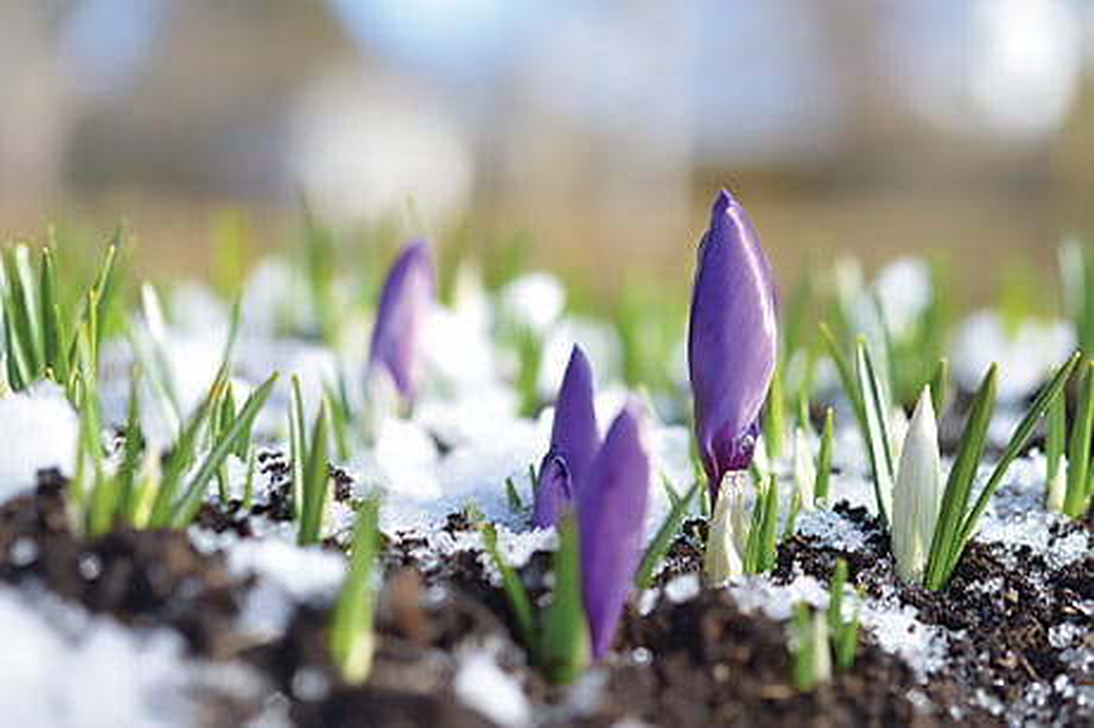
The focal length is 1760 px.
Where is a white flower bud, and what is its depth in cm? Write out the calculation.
Position in the image: (916, 493)
Edge pixels: (909, 579), (928, 386)
Size in the image = √((928 − 909)² + (579 − 386)²) = 194 px
Actual size ≈ 3.2 cm
Distance = focal length × actual size / size in the image = 1760 × 3.2 / 194 = 29.0 cm
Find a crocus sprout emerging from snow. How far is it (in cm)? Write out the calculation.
Position in the image: (731, 341)
Edge pixels: (714, 500), (728, 193)
Size in the image = √((728 − 714)² + (500 − 193)²) = 307 px
Actual size ≈ 5.0 cm
Distance = focal length × actual size / size in the image = 1760 × 5.0 / 307 = 28.7 cm
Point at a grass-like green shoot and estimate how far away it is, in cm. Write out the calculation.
Position in the image: (966, 472)
Edge pixels: (923, 584), (1076, 355)
Size in the image = √((1076 − 923)² + (584 − 355)²) = 275 px
Actual size ≈ 4.5 cm
Distance = focal length × actual size / size in the image = 1760 × 4.5 / 275 = 28.8 cm
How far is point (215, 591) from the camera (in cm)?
23.9
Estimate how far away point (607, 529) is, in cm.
25.3
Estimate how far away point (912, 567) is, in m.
0.30
